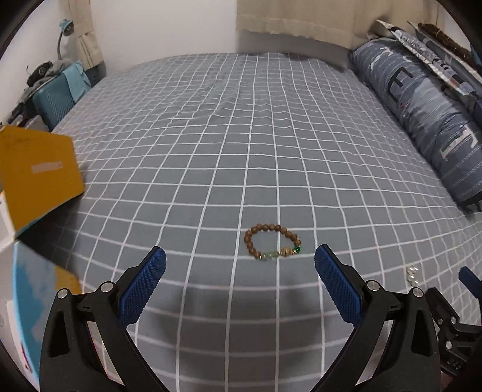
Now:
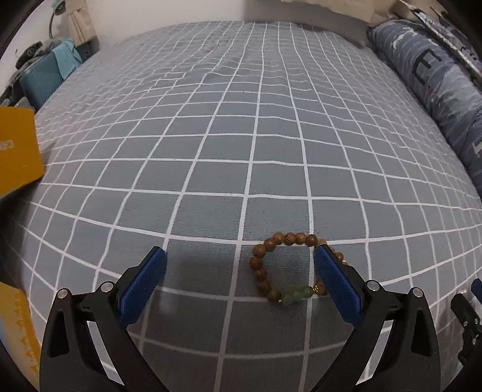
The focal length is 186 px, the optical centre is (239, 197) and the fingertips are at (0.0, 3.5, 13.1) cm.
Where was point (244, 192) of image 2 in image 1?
[241, 202]
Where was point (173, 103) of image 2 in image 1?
[189, 142]
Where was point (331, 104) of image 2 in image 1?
[304, 137]
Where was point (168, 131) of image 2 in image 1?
[190, 165]
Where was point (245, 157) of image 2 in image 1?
[241, 183]
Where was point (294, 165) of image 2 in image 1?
[272, 187]
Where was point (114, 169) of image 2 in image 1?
[157, 190]
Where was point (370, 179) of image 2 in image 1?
[323, 192]
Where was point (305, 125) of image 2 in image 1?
[280, 158]
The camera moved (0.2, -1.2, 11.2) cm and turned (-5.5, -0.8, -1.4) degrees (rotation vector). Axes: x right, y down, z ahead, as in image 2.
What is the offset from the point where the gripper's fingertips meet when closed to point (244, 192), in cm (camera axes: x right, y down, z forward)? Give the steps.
Match in image 1: (241, 202)
Lens distortion: small
Corrected for the turn = (241, 202) rotated by (5.5, 0.8, 1.4) degrees = (244, 184)
Shift in y = 184 - 192 = -8 px, too small to triangulate
Depth ≈ 14.2 cm
Right of the camera = (x - centre x) × depth / focal length = (244 - 239) × 14.2 / 186 = 0.4 cm
Down from the camera = (y - centre y) × depth / focal length = (192 - 197) × 14.2 / 186 = -0.4 cm
From the fingertips = (right, down, depth) - fingertips = (0.4, -0.4, 14.2) - (0.0, 3.5, 13.1) = (0.4, -3.9, 1.1) cm
Between the fingers? no
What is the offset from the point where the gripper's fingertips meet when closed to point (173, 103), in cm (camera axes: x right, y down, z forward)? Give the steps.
Match in image 1: (189, 142)
Lens distortion: too large to triangulate
Depth ≈ 22.6 cm
Right of the camera ≈ -9.3 cm
Down from the camera ≈ -13.4 cm
From the fingertips = (right, down, depth) - fingertips = (-9.3, -13.4, 22.6) - (0.0, 3.5, 13.1) = (-9.3, -16.9, 9.5) cm
Between the fingers? no
